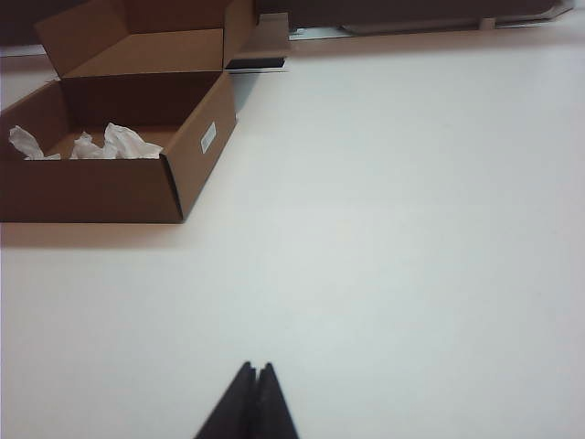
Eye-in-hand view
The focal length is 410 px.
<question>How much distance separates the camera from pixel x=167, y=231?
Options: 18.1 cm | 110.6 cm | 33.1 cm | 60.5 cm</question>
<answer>33.1 cm</answer>
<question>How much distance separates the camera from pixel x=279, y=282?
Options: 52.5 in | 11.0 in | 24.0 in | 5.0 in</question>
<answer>11.0 in</answer>
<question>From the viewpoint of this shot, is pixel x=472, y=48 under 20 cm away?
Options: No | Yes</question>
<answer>No</answer>
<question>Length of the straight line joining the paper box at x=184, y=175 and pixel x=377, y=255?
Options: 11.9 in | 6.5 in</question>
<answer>6.5 in</answer>
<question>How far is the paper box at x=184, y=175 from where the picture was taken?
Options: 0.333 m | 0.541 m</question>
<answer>0.333 m</answer>
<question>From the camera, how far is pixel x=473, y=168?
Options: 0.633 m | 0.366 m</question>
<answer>0.366 m</answer>
